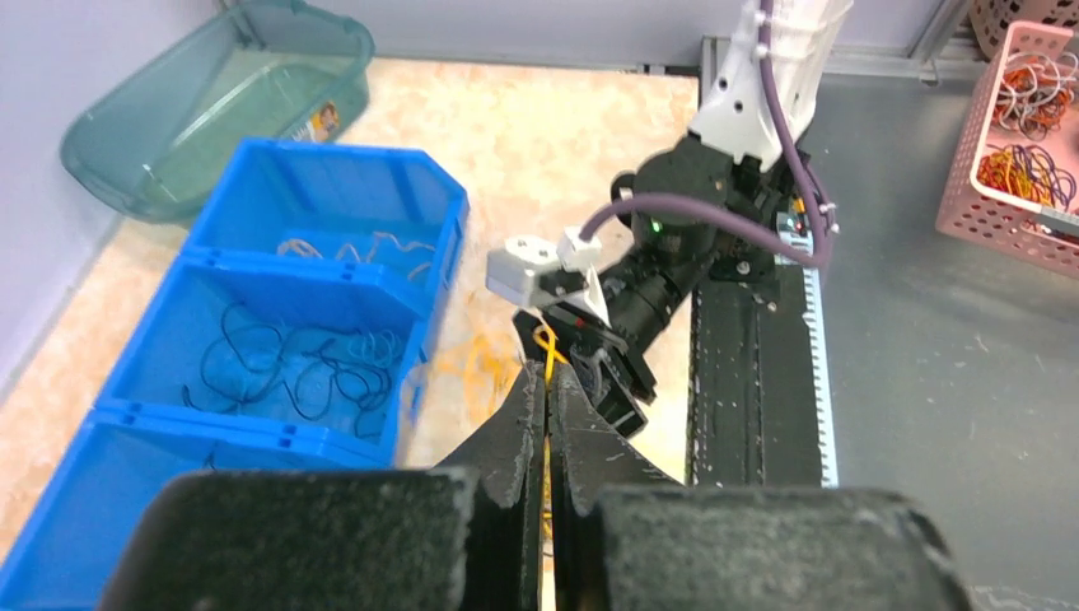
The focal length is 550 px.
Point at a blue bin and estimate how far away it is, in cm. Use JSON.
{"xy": [275, 353], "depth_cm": 57.9}
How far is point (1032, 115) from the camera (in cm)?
64.9
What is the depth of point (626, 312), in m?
0.38
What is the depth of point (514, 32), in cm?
82.2
